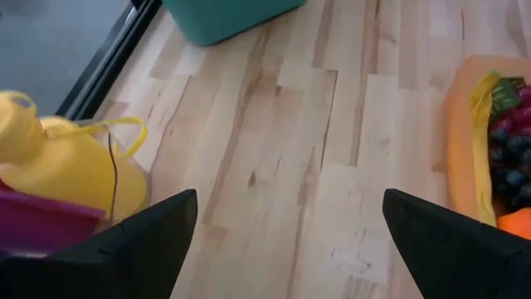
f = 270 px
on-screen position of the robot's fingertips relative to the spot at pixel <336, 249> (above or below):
Above.
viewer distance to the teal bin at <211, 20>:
41.1 centimeters.
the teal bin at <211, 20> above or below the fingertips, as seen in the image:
Above.
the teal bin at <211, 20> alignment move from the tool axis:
Left 9.9 centimeters; up 10.6 centimeters.
